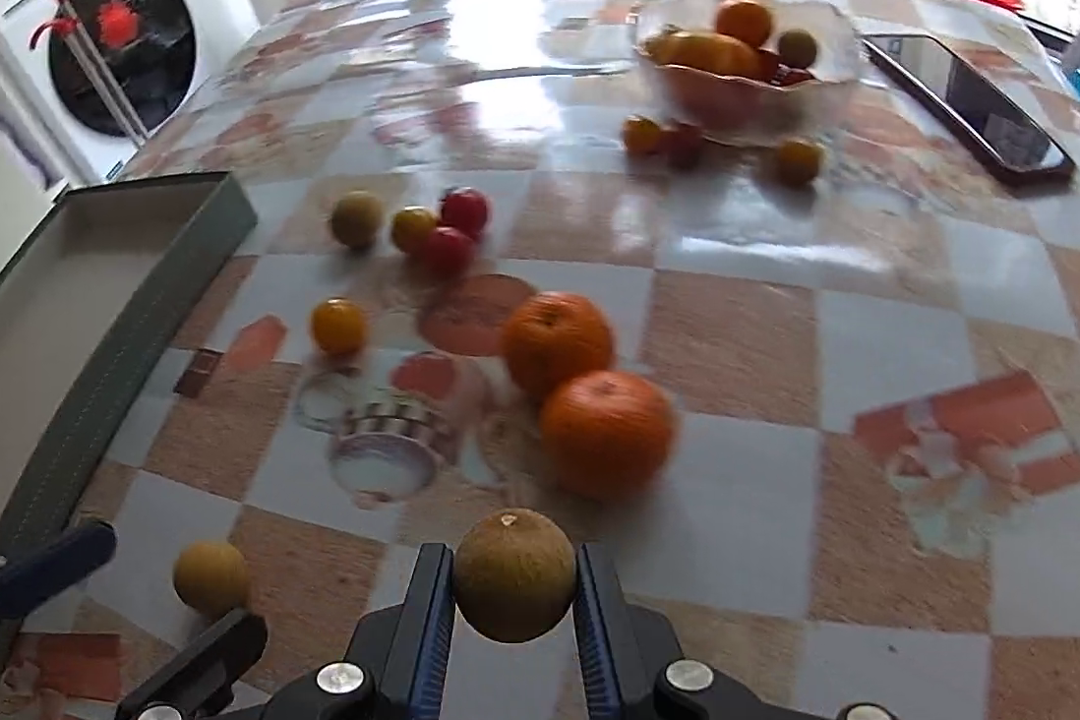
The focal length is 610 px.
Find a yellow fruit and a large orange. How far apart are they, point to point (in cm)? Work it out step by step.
Yellow fruit: at (511, 559), depth: about 10.4 cm
Large orange: at (610, 426), depth: about 16.4 cm
Offset in the image plane: about 3.5 cm
Depth offset = 16.4 - 10.4 = 6.0 cm
Total distance = sqrt(offset in the image plane^2 + depth offset^2) = sqrt(3.5^2 + 6.0^2) = 6.9 cm
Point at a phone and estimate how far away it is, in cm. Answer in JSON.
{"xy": [987, 119], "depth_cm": 23.6}
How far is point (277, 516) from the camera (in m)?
0.205
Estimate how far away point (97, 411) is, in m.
0.232
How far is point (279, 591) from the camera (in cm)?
18.9
